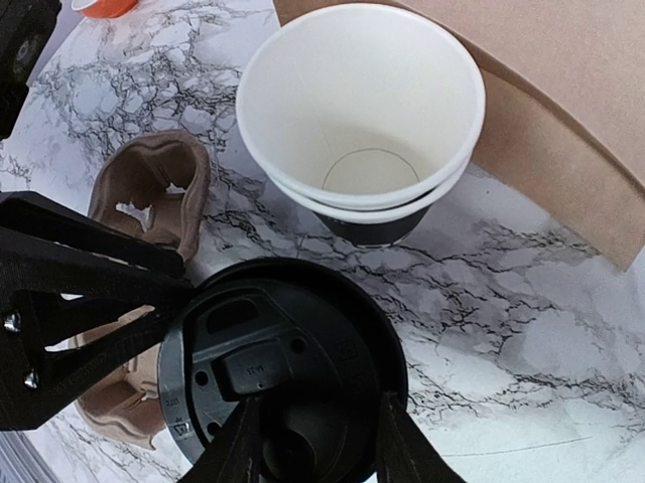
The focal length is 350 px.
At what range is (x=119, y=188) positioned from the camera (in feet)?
0.774

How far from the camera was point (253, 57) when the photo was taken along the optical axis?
122mm

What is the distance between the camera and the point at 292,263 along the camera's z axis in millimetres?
113

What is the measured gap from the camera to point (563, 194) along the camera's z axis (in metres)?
0.190

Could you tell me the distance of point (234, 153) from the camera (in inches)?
10.32

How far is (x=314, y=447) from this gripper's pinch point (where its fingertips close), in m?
0.013

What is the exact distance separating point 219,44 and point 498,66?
0.890ft

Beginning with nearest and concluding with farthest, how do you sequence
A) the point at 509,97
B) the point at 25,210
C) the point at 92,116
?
the point at 25,210 < the point at 509,97 < the point at 92,116

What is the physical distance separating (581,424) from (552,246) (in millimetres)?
127

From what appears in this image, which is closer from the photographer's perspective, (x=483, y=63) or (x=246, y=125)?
(x=246, y=125)

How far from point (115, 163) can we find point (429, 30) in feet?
0.756

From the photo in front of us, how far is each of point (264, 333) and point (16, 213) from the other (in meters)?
0.107

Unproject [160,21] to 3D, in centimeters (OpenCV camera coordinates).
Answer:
(-18.8, -26.5, 34.0)

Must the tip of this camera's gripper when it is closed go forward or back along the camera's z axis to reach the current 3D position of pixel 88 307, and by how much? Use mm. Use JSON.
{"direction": "forward", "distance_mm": 34}

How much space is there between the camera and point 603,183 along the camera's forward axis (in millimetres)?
170

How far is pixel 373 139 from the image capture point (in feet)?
0.672

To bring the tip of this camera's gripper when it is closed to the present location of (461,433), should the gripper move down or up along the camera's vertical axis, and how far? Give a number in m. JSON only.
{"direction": "down", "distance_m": 0.070}

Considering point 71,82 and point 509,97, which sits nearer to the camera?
point 509,97

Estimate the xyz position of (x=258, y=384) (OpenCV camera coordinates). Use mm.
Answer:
(-17, 46, 102)

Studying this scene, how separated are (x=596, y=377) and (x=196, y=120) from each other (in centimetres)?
37.2

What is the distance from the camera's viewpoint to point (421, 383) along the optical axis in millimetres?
195

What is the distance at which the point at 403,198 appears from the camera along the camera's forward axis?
9.8 centimetres

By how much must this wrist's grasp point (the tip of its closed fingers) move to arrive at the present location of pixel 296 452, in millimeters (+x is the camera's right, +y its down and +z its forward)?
(-7, 15, 1)

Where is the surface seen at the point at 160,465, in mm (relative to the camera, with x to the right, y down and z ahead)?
(-117, 173, 209)

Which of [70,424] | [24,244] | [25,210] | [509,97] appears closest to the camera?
[24,244]

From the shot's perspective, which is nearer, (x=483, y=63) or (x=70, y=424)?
(x=483, y=63)

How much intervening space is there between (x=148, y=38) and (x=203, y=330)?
38.5 centimetres
